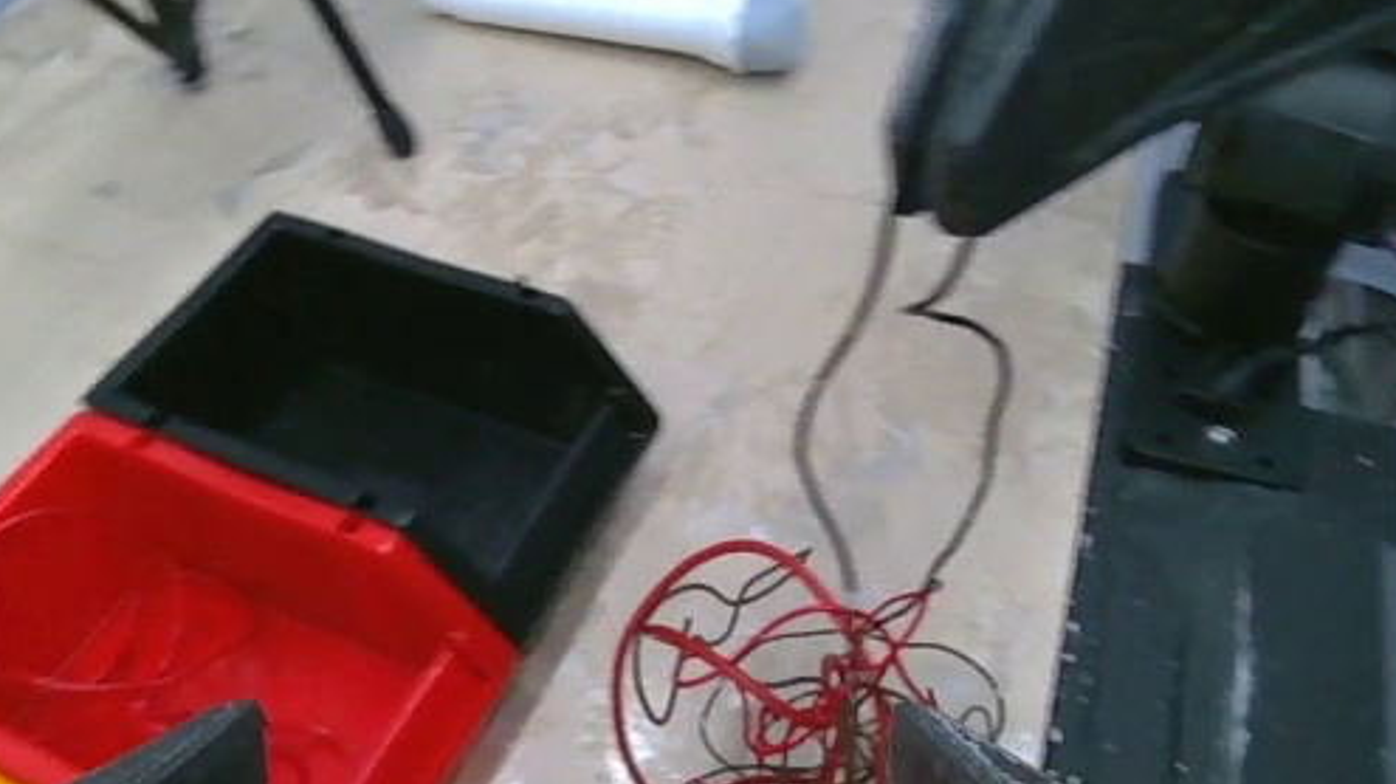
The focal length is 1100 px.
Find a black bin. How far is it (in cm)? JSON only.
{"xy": [435, 399], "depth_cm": 49.4}
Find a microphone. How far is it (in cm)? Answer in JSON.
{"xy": [743, 26], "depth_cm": 60.6}
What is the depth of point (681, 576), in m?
0.437
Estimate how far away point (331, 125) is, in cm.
62.1
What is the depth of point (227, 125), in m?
0.624
